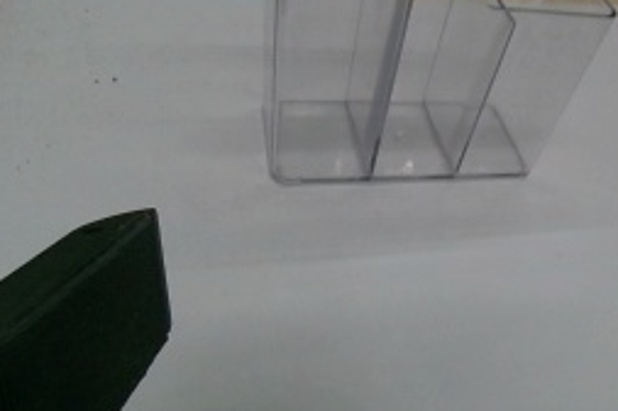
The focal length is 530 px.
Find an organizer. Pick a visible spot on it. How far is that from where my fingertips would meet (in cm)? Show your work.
Where the fingertips would meet: at (435, 232), depth: about 11.2 cm
Organizer: at (436, 28), depth: about 18.7 cm
Forward = object depth - fingertip depth = 18.7 - 11.2 = 7.5 cm
Right of the fingertips: about 0.7 cm
Down from the fingertips: about -7.1 cm
Straight-line distance = sqrt(forward^2 + right^2 + down^2) = sqrt(7.5^2 + 0.7^2 + (-7.1)^2) = 10.4 cm
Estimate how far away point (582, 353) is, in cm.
20.0
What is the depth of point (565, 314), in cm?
21.0
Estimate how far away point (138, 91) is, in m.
0.25
